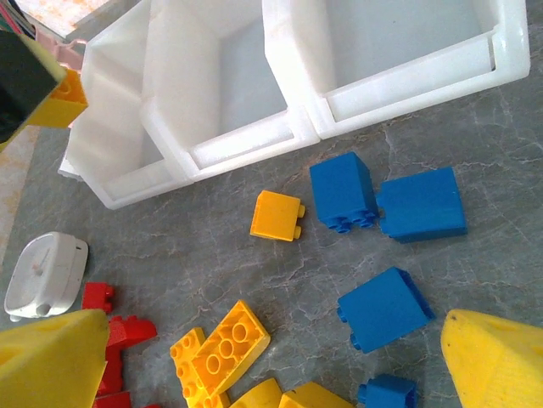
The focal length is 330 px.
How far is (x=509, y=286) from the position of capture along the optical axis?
6.88 inches

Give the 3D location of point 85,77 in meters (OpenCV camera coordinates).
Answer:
(-0.200, -0.130, 0.346)

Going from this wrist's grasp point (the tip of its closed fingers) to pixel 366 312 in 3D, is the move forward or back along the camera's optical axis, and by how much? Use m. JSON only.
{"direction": "forward", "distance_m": 0.086}

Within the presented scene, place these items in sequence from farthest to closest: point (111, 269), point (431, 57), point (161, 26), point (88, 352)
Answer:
point (111, 269), point (161, 26), point (431, 57), point (88, 352)

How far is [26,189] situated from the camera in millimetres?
547

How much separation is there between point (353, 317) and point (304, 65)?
0.496 ft

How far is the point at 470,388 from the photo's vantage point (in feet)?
0.268

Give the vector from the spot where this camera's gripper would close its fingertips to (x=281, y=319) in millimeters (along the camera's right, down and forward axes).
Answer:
(4, 50, 147)

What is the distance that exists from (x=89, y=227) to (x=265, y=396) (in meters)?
0.312

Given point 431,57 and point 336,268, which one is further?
point 336,268

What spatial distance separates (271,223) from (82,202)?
0.321 metres

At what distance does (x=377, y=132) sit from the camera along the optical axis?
0.781ft

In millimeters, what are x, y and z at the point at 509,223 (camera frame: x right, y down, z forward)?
(130, 13, 182)

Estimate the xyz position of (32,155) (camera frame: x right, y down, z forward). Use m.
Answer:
(-0.422, -0.080, 0.572)

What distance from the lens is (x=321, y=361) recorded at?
0.713 ft

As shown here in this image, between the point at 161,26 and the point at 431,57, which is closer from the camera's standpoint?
the point at 431,57

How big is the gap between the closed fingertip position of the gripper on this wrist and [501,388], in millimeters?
54

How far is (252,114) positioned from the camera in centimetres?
30.4

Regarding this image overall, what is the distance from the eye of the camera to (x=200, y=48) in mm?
324

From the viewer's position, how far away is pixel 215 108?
32.3 cm

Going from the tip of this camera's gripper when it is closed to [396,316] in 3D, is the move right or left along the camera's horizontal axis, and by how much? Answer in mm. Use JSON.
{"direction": "right", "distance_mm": 63}

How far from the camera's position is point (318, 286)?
232 millimetres

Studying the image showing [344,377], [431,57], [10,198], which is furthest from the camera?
[10,198]

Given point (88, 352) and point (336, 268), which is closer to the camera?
point (88, 352)

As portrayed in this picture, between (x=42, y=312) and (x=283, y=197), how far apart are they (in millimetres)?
301

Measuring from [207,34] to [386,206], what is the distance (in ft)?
0.873

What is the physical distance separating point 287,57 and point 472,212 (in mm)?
144
